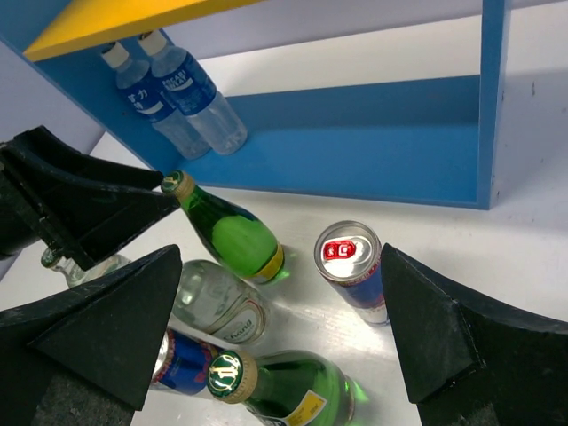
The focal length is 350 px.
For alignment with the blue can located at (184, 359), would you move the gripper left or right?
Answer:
left
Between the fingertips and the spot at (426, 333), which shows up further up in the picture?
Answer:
the fingertips
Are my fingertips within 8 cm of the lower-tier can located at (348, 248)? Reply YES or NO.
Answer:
NO
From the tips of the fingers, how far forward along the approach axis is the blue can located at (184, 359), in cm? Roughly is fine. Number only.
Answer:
1
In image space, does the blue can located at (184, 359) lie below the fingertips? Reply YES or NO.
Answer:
YES
